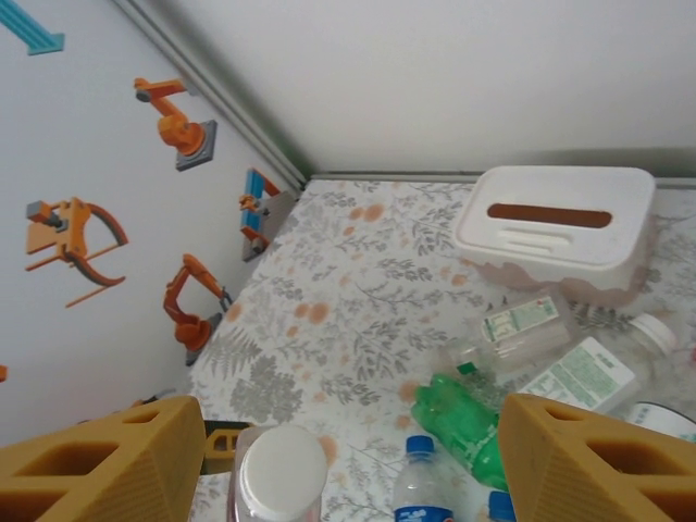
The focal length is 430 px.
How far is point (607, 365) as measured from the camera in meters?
0.388

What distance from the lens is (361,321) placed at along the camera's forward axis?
639mm

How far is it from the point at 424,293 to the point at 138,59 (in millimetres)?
626

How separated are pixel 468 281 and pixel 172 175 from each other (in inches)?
22.63

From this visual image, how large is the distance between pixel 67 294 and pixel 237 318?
0.284m

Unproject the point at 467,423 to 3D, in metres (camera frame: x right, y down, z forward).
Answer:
(0.115, 0.159, 0.414)

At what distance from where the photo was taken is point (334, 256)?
75.7 cm

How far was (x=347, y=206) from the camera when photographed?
0.815 metres

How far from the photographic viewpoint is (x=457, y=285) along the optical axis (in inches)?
22.80

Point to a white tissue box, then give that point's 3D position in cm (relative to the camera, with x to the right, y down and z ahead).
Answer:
(556, 223), at (21.8, -3.9, 44.9)

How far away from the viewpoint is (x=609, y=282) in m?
0.404

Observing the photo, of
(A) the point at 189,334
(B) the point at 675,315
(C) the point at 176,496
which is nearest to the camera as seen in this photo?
(C) the point at 176,496

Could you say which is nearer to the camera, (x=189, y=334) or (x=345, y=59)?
(x=345, y=59)

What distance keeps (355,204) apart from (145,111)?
1.340 ft

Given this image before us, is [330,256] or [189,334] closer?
[330,256]

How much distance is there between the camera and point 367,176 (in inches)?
33.27

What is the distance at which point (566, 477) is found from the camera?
2.64 inches

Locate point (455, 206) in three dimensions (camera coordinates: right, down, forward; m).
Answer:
(0.163, -0.083, 0.660)
